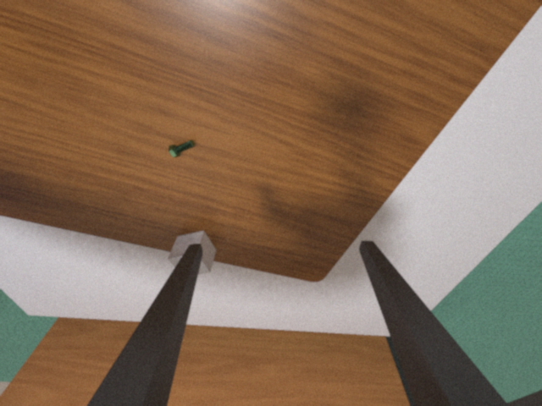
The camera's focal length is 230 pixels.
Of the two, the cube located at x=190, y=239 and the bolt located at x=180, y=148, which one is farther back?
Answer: The cube, I'd say.
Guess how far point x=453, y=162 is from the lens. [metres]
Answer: Maybe 0.263 m.
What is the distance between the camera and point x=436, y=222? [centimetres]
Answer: Somewhere near 31.8 cm.
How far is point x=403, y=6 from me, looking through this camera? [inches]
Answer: It's about 7.2 in away.
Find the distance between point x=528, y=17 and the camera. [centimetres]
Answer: That's 18.5 cm.
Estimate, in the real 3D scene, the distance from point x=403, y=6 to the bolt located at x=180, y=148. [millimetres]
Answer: About 229 mm, straight-line.
